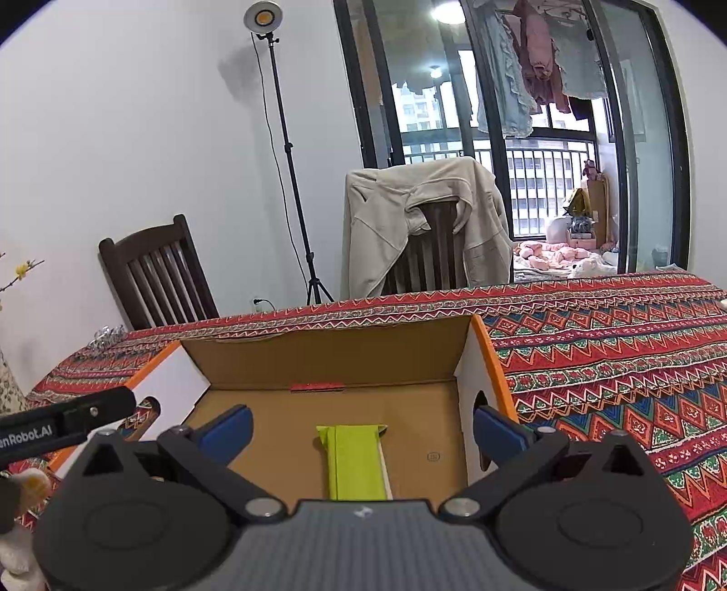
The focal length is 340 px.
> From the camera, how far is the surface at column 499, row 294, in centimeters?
49.0 centimeters or so.
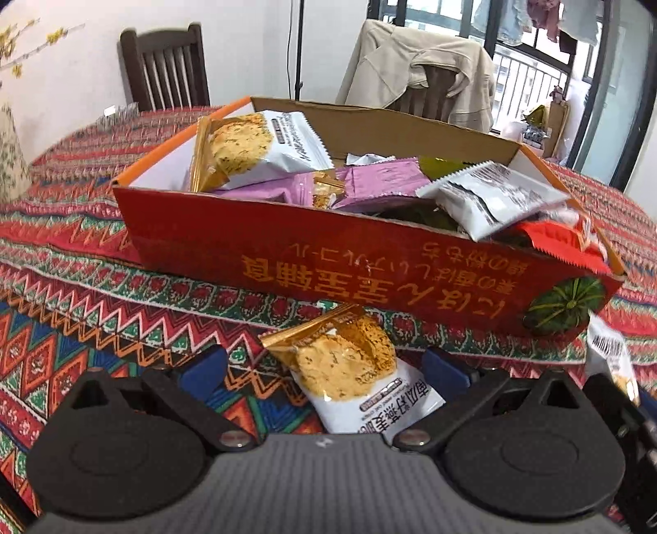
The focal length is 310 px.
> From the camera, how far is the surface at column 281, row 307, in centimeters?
18.1 centimeters or so.
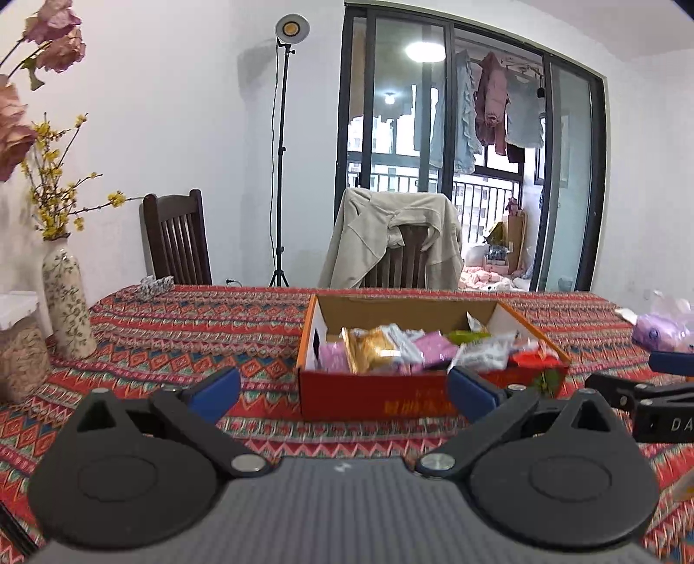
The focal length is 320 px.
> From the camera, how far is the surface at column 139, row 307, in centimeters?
58.9 centimeters or so.
